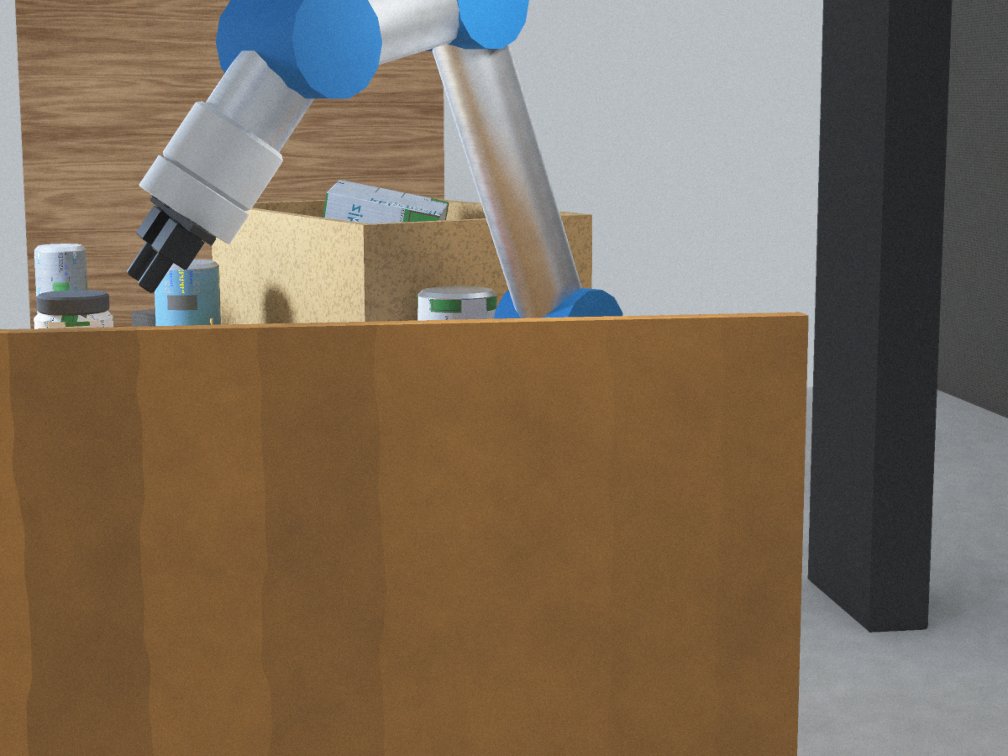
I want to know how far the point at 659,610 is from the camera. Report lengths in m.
From where the picture was taken, the point at 659,610 is about 1.3 m away.

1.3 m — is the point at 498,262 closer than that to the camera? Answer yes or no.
No

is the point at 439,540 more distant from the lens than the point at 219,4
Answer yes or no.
No

